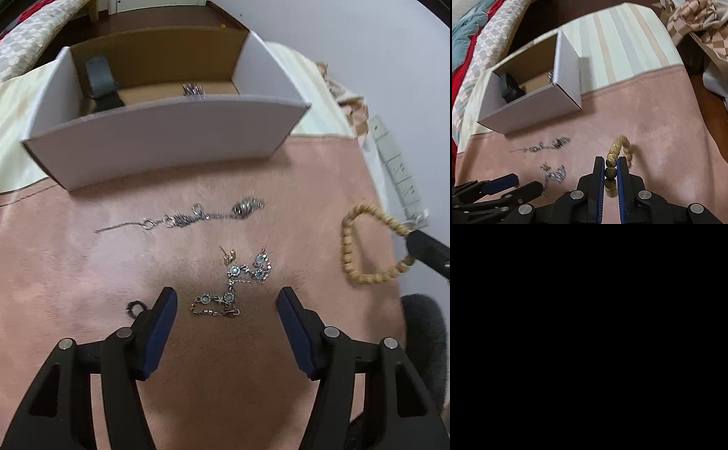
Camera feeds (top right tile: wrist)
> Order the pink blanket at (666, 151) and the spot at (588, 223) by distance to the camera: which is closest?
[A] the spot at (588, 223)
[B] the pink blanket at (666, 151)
[A]
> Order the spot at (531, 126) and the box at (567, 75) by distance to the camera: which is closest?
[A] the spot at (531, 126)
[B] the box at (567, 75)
[B]
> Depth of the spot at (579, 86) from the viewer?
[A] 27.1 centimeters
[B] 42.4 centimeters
[A]
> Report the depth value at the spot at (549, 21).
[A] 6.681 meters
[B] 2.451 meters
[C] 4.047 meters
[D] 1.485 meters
[D]
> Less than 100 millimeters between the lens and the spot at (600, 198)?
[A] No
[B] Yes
[B]
